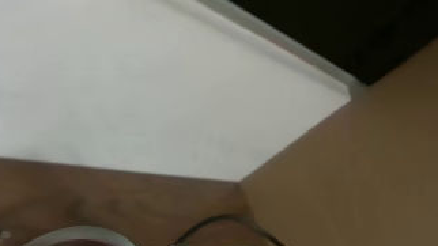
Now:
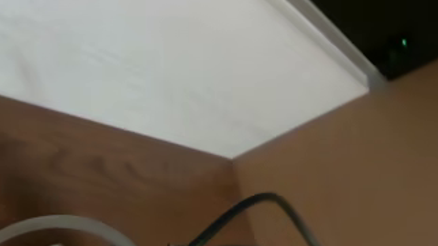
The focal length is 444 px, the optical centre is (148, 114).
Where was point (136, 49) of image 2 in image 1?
[132, 99]
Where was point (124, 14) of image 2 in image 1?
[117, 72]
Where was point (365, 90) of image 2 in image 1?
[347, 98]
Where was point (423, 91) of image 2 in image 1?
[400, 92]
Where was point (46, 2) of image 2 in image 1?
[50, 74]
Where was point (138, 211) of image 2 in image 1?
[157, 244]
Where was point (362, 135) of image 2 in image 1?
[353, 140]
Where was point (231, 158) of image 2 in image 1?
[238, 181]
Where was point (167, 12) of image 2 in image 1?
[154, 65]
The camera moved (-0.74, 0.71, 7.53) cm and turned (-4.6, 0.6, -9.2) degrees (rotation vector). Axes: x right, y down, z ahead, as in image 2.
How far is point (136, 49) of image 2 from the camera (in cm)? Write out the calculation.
In image 1: (132, 99)
Lens distortion: small
Corrected for the turn = (132, 99) rotated by (4.6, -0.6, 9.2) degrees = (133, 61)
Parallax in y = 61 − 49 = 12 px
Pixels from centre = 61 − 114 = -53 px
Depth = (focal length × move down − pixels from centre × move ahead) ÷ parallax = (444 × 0.71 − (-53) × 7.53) ÷ 12 = (315.24 − (-399.09)) ÷ 12 = 714.33 ÷ 12 = 59.5 cm
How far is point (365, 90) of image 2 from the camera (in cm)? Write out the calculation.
In image 1: (347, 98)
Lens distortion: small
Corrected for the turn = (347, 98) rotated by (4.6, -0.6, 9.2) degrees = (345, 94)
Parallax in x = 345 − 365 = -20 px
Pixels from centre = 345 − 148 = 197 px
Depth = (focal length × move right − pixels from centre × move ahead) ÷ parallax = (444 × (-0.74) − 197 × 7.53) ÷ (-20) = (-328.56 − 1483.41) ÷ (-20) = -1811.97 ÷ (-20) = 90.6 cm
